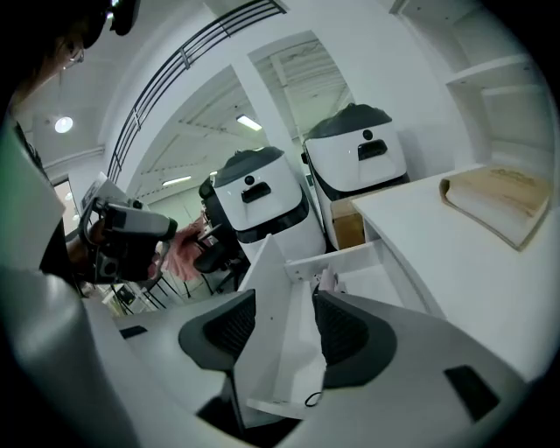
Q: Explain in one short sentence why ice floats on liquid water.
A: Ice floats because it is less dense than liquid water.
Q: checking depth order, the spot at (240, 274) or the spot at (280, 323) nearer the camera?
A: spot at (280, 323)
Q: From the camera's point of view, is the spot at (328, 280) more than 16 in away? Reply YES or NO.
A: NO
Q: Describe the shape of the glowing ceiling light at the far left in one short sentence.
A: The glowing light at the far left looks round.
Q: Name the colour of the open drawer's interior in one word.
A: White
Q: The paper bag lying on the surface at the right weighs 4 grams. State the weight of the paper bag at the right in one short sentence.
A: The paper bag weighs 4 grams.
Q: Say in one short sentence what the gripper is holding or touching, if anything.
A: A small pale pinkish item is near the tips of the open jaws, but it isn't clear whether they are touching it.
